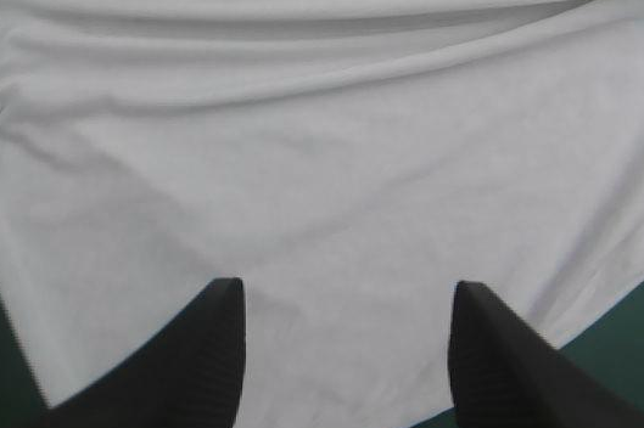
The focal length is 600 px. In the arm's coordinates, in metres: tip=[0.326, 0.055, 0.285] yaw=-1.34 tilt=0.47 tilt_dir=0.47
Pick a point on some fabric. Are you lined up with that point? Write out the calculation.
Fabric: at (351, 117)
Spot straight below the gripper: (387, 261)
Offset right in the picture ≈ -0.021 m
Offset up in the picture ≈ 0.078 m
Picture right, in the arm's axes = (cos(yaw), sin(yaw)) = (cos(-1.34), sin(-1.34)) = (0.229, -0.973)
Picture up, in the arm's axes = (-sin(yaw), cos(yaw)) = (0.973, 0.229)
Move = offset right × picture right + offset up × picture up = -0.021 × (0.229, -0.973) + 0.078 × (0.973, 0.229) = (0.071, 0.038) m
New position = tip + move = (0.326, 0.055) + (0.071, 0.038) = (0.397, 0.093) m
Distance to move = √(0.071² + 0.038²) = 0.081 m
Lined up (within 0.02 m)? 0.081 ≥ 0.02, so no
